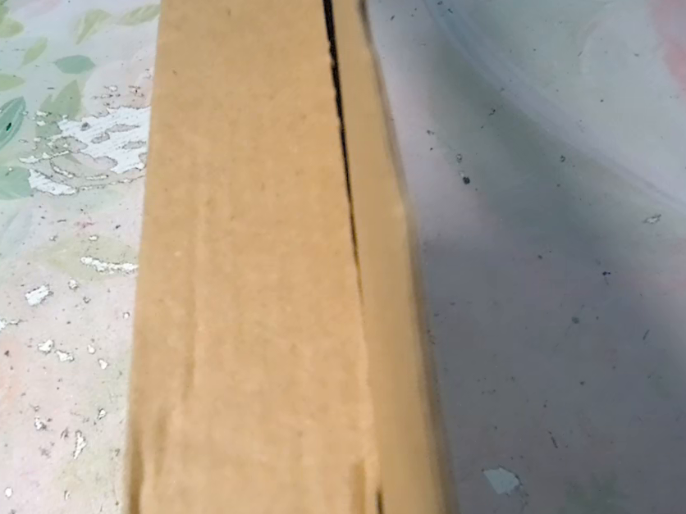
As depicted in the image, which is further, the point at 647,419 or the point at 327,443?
the point at 647,419

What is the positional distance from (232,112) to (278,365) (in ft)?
0.169

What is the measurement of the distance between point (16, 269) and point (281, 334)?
0.242 metres

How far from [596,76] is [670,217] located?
0.086m

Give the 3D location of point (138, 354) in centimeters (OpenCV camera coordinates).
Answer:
(-3.2, 1.4, 8.2)

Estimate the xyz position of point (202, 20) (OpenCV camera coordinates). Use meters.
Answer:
(-0.032, -0.049, 0.125)

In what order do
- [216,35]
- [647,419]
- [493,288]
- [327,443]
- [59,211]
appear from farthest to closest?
[59,211] → [493,288] → [647,419] → [216,35] → [327,443]

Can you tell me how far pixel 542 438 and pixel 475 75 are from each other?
0.187m

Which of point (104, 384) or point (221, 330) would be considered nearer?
point (221, 330)

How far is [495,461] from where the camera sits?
221mm

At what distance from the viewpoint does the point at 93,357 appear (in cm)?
24.1

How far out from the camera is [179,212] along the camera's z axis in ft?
0.313

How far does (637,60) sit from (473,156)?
0.347 feet

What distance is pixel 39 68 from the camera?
1.108 feet

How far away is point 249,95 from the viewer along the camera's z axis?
11.0 cm

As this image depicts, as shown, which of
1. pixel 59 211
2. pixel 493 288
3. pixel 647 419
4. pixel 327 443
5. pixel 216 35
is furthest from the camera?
pixel 59 211

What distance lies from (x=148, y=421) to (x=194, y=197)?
0.127ft

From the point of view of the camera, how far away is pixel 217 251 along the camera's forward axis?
0.297 ft

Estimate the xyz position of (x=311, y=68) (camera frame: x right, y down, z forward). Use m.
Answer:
(-0.007, -0.033, 0.111)

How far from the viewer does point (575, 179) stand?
29.1 centimetres

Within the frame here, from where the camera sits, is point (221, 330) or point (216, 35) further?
point (216, 35)

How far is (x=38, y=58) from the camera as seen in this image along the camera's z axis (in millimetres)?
342

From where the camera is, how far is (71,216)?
28.0 centimetres
